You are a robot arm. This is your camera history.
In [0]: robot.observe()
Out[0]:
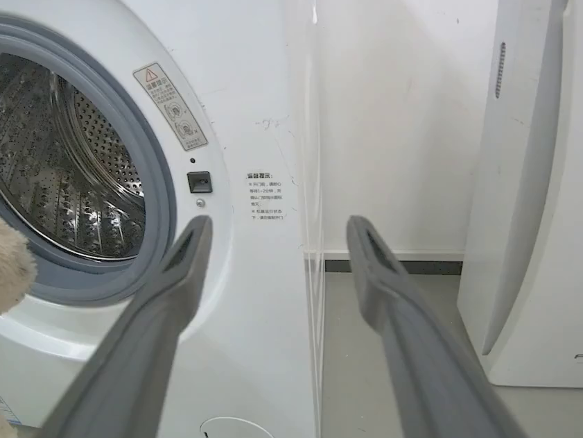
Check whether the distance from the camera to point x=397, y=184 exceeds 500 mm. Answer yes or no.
Yes.
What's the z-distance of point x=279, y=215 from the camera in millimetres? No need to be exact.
316 mm.
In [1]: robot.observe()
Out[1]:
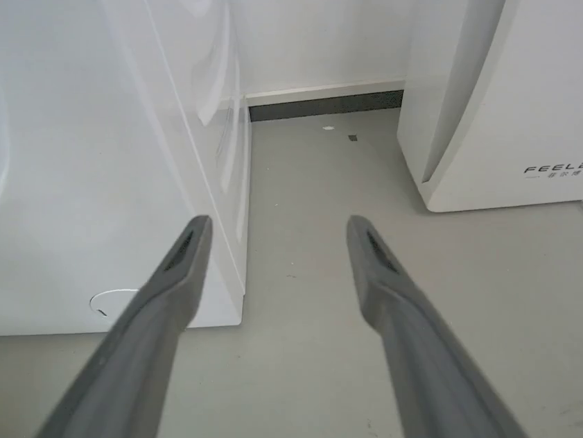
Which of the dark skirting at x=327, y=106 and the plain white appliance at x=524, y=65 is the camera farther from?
The dark skirting.
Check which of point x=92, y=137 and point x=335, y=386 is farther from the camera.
Point x=335, y=386.
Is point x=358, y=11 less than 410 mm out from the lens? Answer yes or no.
No.
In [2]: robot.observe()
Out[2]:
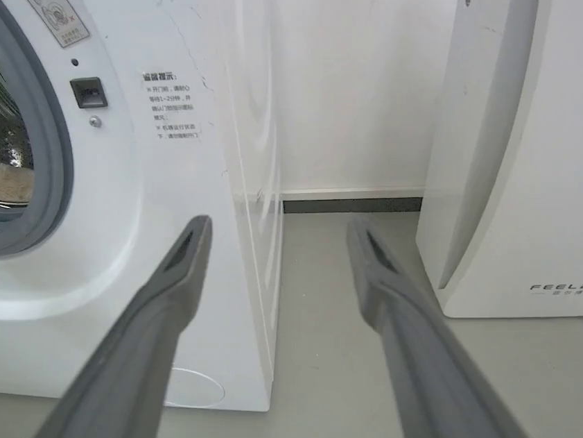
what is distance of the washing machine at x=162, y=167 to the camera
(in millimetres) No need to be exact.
256 mm.
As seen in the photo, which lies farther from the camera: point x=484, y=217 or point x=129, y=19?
Point x=484, y=217.
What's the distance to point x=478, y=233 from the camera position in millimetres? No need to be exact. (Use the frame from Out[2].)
510 mm.
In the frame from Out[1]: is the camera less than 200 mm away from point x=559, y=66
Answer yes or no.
No.
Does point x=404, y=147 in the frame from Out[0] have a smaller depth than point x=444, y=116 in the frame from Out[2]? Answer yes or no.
No.
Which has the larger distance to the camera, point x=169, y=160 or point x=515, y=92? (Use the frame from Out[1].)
Point x=515, y=92.
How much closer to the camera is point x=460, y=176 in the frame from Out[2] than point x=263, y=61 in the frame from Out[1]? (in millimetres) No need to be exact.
207 mm.
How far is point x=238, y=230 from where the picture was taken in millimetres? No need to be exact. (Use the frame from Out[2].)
294 mm.
